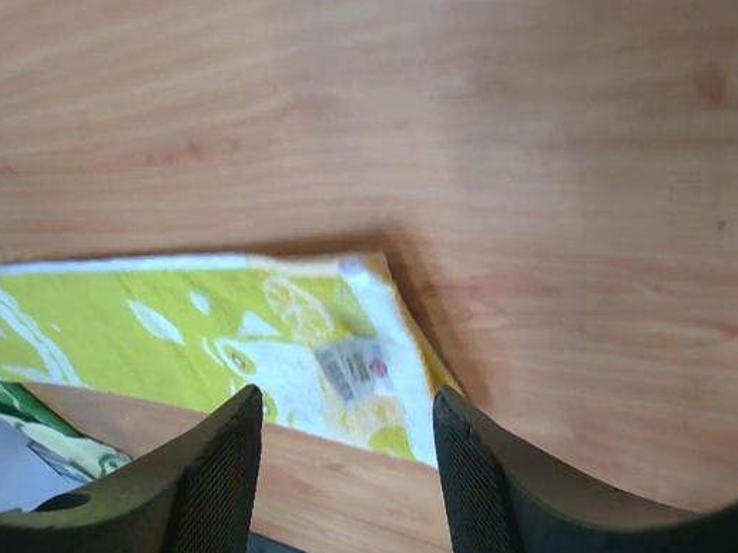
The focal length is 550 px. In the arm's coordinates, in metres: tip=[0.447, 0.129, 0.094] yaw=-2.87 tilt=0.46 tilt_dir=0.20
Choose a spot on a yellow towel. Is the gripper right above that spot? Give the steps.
Yellow towel: at (177, 331)
Spot straight below the gripper: (444, 232)
Error right in the image ~ -0.148 m
Error up in the image ~ -0.123 m
Image right, in the arm's axes = (cos(yaw), sin(yaw)) = (cos(-2.87), sin(-2.87)) = (-0.963, -0.268)
Image up, in the arm's axes = (-sin(yaw), cos(yaw)) = (0.268, -0.963)
Move = error right * image right + error up * image up = -0.148 * (-0.963, -0.268) + (-0.123) * (0.268, -0.963) = (0.110, 0.158) m
Target = tip + move = (0.447, 0.129) + (0.110, 0.158) = (0.557, 0.287) m
Distance to move = sqrt(0.110**2 + 0.158**2) = 0.193 m
Lined up (within 0.02 m)? 0.193 >= 0.02, so no
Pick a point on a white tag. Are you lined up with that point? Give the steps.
White tag: at (354, 367)
Spot straight below the gripper: (444, 232)
Error right in the image ~ -0.027 m
Error up in the image ~ -0.074 m
Image right, in the arm's axes = (cos(yaw), sin(yaw)) = (cos(-2.87), sin(-2.87)) = (-0.963, -0.268)
Image up, in the arm's axes = (-sin(yaw), cos(yaw)) = (0.268, -0.963)
Move = error right * image right + error up * image up = -0.027 * (-0.963, -0.268) + (-0.074) * (0.268, -0.963) = (0.006, 0.078) m
Target = tip + move = (0.447, 0.129) + (0.006, 0.078) = (0.453, 0.207) m
Distance to move = sqrt(0.006**2 + 0.078**2) = 0.078 m
Lined up (within 0.02 m)? 0.078 >= 0.02, so no
